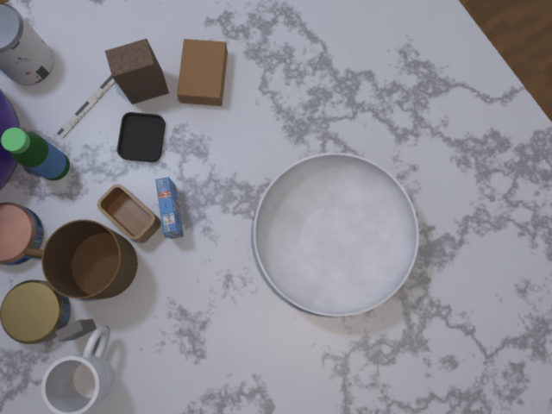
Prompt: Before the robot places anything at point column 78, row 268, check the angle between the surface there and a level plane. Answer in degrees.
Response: 0 deg

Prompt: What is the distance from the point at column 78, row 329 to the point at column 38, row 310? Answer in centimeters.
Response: 7cm

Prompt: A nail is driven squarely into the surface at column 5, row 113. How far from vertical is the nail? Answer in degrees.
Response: 87 deg

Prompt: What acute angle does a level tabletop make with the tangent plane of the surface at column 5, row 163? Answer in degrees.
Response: 80 deg

